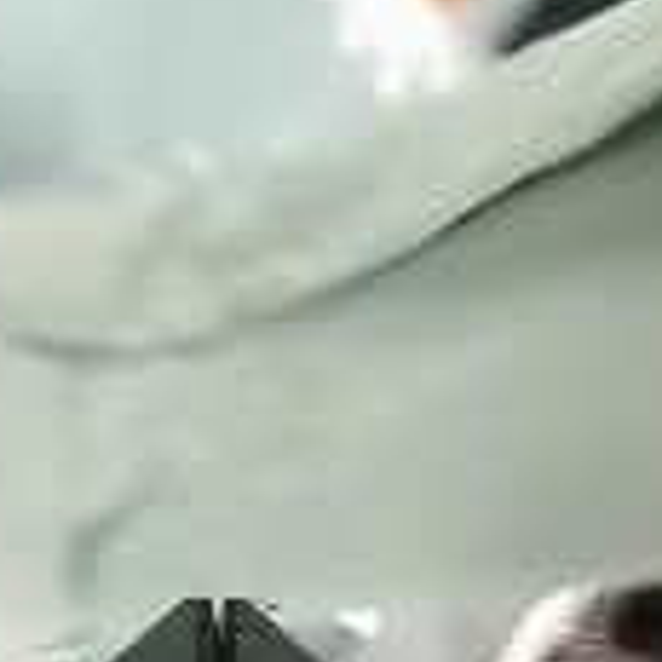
<question>Range to the spot at (60, 497), in centimeters?</question>
<answer>about 43 cm</answer>
<question>Work out how far the spot at (37, 388) is from the camera's viewpoint. Give it in centimeters.</question>
<answer>about 42 cm</answer>
<question>Distance of the spot at (2, 54) from camera < 100 cm?</question>
<answer>yes</answer>
<question>Is the camera more than 20 cm away from the spot at (198, 198)?</question>
<answer>yes</answer>
<question>For this image, determine the depth of the spot at (141, 210). Give it in centimeters.</question>
<answer>about 45 cm</answer>
